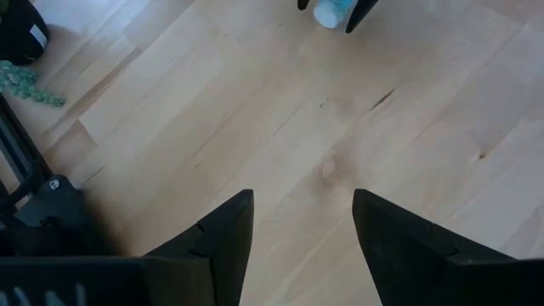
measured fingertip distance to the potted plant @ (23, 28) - 40.4 centimeters
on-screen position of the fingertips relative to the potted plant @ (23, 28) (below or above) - below
